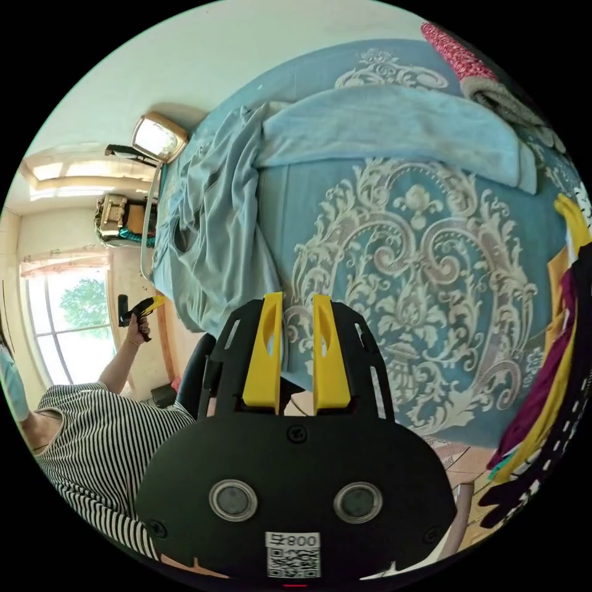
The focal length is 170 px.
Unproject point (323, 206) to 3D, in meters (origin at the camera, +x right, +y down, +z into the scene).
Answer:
(0.046, -0.183, 0.303)

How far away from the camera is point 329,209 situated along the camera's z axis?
29.7 cm

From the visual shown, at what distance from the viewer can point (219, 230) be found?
0.482 metres

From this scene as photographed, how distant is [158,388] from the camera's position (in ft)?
10.676

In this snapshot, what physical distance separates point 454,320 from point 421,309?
5.7 centimetres

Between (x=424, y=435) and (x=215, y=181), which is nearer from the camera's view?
(x=424, y=435)

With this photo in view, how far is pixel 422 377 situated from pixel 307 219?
0.356m

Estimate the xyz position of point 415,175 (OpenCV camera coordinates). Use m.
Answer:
(0.190, -0.207, 0.199)

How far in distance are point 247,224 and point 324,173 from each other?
0.217 m

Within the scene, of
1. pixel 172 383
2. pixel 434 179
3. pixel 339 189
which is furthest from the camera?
pixel 172 383

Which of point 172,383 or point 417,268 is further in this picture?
point 172,383

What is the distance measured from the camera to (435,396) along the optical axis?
20.8cm

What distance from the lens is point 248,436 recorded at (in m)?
0.044

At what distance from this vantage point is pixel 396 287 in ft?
0.808

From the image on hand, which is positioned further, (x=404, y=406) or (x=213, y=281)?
(x=213, y=281)

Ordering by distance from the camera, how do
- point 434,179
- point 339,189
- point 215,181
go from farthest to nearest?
point 215,181, point 339,189, point 434,179

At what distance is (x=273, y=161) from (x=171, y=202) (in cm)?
97.0

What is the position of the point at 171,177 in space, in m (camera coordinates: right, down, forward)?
(-0.977, -0.943, 0.893)

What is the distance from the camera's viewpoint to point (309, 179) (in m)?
0.312

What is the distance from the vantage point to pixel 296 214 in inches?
13.37

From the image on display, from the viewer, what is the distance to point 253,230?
1.308ft

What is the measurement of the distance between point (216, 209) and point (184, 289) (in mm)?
423

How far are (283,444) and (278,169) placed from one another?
1.599ft
